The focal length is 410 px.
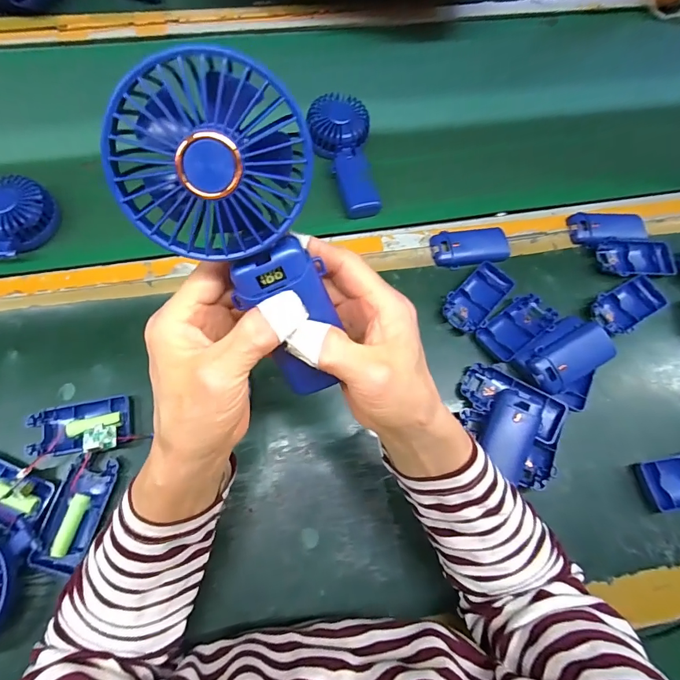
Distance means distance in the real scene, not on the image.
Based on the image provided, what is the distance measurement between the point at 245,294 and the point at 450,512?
0.664 ft

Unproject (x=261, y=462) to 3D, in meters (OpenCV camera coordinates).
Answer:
(-0.079, 0.117, 0.408)

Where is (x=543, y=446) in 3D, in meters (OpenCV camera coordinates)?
(0.196, 0.100, 0.432)

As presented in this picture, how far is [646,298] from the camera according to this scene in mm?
524

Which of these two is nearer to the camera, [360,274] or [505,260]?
[360,274]

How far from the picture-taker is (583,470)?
452mm

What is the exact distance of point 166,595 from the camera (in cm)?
27.1

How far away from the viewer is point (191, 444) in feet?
0.64

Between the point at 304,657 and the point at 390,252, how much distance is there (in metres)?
0.38

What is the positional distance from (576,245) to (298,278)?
47.8 cm

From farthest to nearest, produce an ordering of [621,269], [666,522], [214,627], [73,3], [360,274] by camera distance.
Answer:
[73,3], [621,269], [666,522], [214,627], [360,274]

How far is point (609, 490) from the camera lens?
0.45m

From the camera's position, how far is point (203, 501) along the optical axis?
0.24 m

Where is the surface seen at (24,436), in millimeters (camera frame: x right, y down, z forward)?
(-304, 91, 378)

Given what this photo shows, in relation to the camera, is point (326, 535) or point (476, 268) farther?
point (476, 268)

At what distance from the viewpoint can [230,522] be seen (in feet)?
1.27

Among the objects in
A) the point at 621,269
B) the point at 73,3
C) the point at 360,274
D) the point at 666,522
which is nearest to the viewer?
the point at 360,274

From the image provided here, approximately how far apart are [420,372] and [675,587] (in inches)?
15.68

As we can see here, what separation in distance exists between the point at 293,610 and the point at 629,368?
0.43m

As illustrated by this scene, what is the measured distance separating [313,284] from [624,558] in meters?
0.43

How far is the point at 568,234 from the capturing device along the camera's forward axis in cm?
53.9

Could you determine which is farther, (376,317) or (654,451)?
(654,451)

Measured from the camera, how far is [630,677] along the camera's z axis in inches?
10.10
